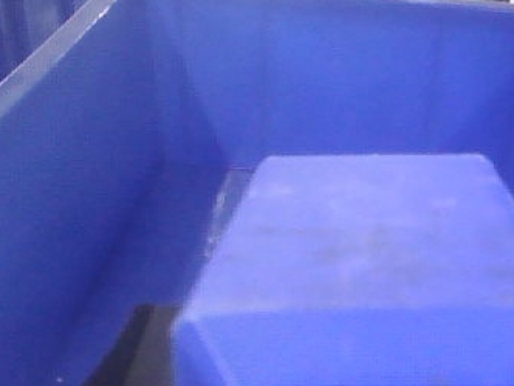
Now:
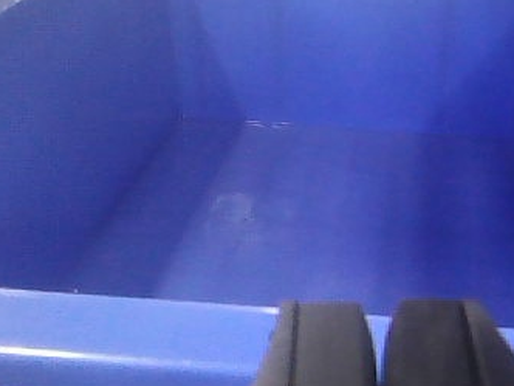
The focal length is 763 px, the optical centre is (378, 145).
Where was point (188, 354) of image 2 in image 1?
out of view
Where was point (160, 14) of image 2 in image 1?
[145, 70]
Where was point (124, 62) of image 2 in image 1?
[109, 133]
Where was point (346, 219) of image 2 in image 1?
hidden
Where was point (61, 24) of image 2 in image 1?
[45, 124]
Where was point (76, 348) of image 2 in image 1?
out of view
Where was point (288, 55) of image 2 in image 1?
[274, 106]
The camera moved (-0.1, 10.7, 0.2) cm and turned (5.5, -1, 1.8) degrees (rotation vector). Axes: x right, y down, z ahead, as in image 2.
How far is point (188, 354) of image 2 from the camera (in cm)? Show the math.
Match in image 1: out of view, so can't triangulate
Estimated depth ≈ 17.3 cm
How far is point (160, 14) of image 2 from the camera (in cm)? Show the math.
Match in image 1: (145, 70)
Lens distortion: small
Corrected for the turn = (145, 70) rotated by (-5.5, 1, -1.8) degrees = (159, 151)
Disparity in y = 151 - 14 = 137 px
Pixels from centre = 151 - 145 = 6 px
Depth = (focal length * move down - pixels from centre * move ahead) / disparity = (763 * 10.7 - 6 * 0.2) / 137 = (8164.1 - 1.2) / 137 = 8162.9 / 137 = 59.6 cm
